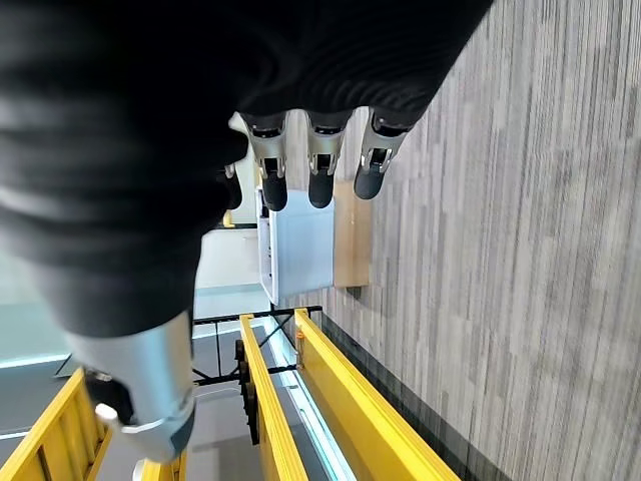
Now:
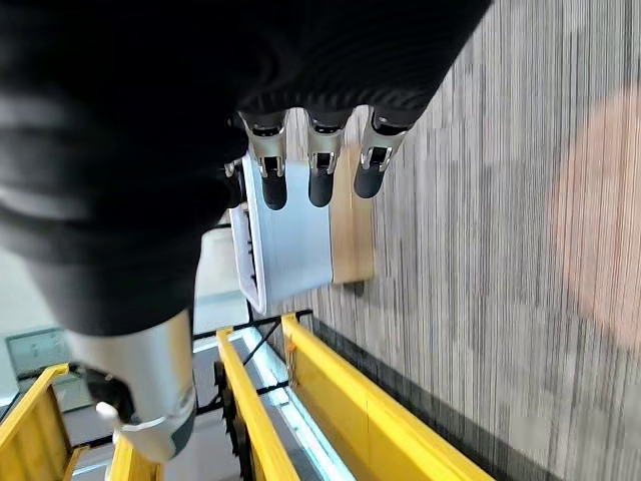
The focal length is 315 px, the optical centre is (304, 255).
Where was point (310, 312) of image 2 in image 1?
[320, 308]
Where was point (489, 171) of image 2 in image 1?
[444, 214]
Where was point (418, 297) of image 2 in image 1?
[396, 303]
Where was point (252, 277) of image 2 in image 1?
[269, 273]
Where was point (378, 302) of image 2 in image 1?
[370, 305]
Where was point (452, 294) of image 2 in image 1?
[418, 303]
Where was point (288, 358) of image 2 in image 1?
[297, 344]
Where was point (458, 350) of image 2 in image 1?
[419, 347]
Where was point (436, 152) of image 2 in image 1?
[413, 193]
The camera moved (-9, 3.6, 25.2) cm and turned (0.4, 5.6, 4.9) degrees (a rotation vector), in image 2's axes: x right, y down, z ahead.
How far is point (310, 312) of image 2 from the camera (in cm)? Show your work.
In image 1: (320, 308)
Lens distortion: small
Corrected for the turn = (320, 308) rotated by (-0.4, -5.6, -4.9) degrees = (294, 310)
Shift in x = 294 − 310 = -16 px
Pixels from centre = 294 − 304 = -10 px
Depth = (focal length × move right − pixels from centre × move ahead) / shift = (315 × (-9) − (-10) × 25.2) / (-16) = (-2835 − (-252)) / (-16) = -2583 / (-16) = 161.4 cm
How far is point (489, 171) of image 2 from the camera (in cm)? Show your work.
In image 1: (444, 214)
Lens distortion: small
Corrected for the turn = (444, 214) rotated by (-0.4, -5.6, -4.9) degrees = (405, 208)
Shift in x = 405 − 489 = -84 px
Pixels from centre = 405 − 304 = 101 px
Depth = (focal length × move right − pixels from centre × move ahead) / shift = (315 × (-9) − 101 × 25.2) / (-84) = (-2835 − 2545.2) / (-84) = -5380.2 / (-84) = 64.0 cm
